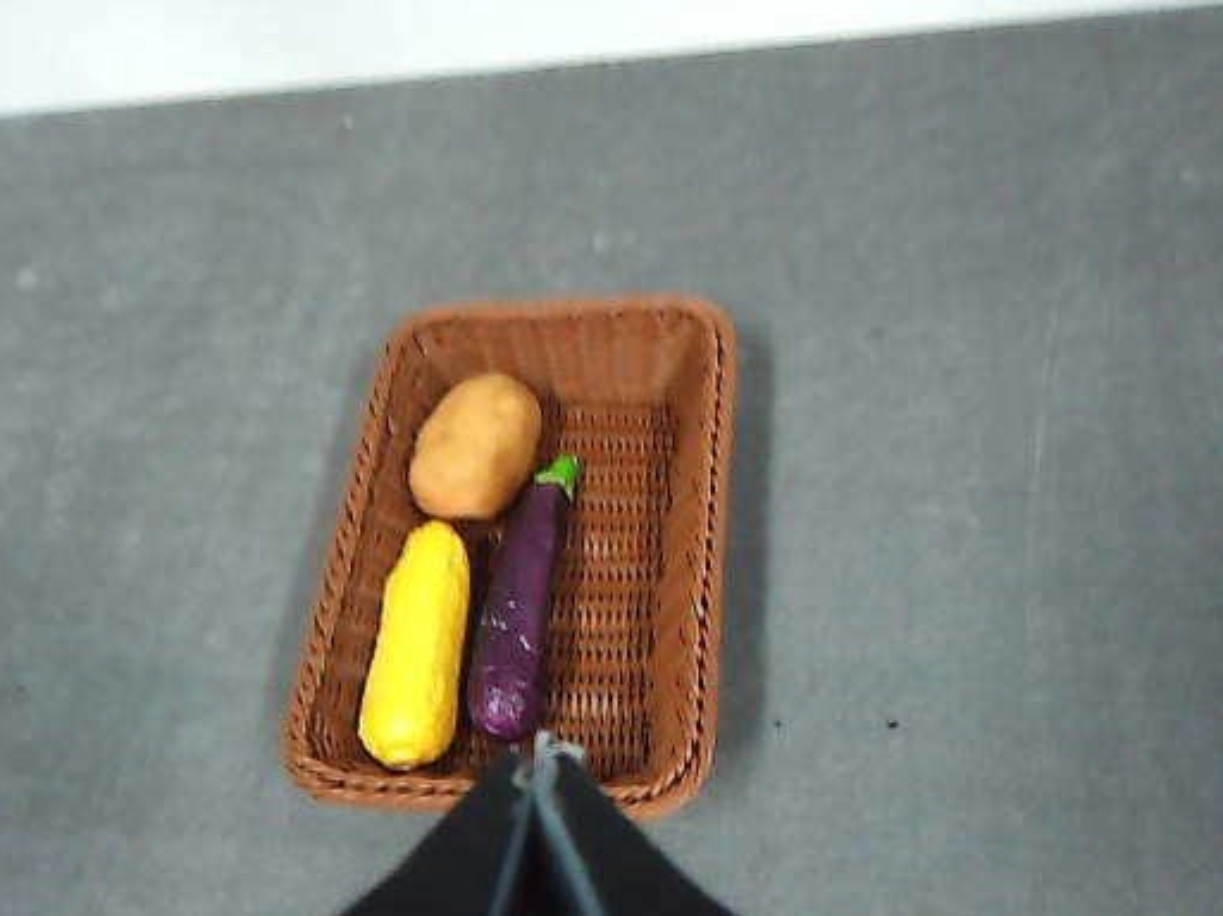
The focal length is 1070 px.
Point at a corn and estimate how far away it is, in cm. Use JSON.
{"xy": [408, 716], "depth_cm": 47.8}
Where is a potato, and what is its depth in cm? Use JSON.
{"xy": [475, 442], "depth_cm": 53.9}
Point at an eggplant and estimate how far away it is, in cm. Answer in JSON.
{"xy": [508, 661], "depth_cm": 48.4}
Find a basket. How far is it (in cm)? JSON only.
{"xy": [630, 375], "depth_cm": 59.6}
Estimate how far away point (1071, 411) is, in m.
0.569
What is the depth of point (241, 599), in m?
0.593
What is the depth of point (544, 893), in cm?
11.3
